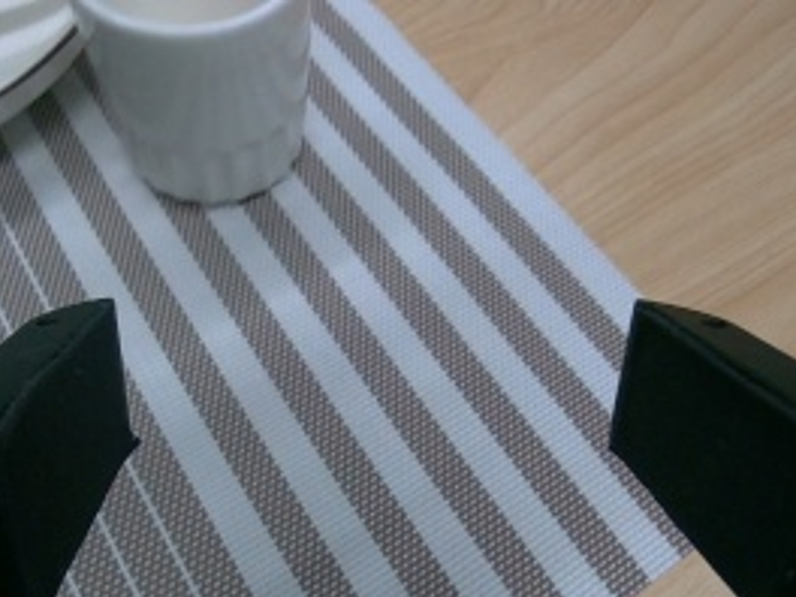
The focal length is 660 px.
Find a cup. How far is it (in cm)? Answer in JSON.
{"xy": [200, 61], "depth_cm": 16.1}
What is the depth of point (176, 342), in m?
0.193
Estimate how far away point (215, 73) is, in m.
0.166
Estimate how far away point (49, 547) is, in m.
0.078
